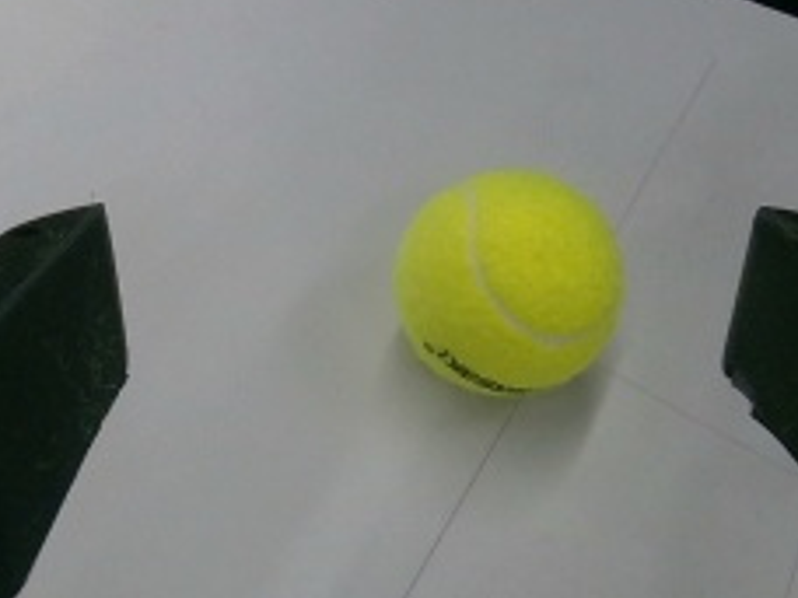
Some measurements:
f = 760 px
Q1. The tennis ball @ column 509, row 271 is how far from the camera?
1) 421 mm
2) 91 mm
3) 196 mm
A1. 3) 196 mm

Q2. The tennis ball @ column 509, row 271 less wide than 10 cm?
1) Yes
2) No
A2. 1) Yes

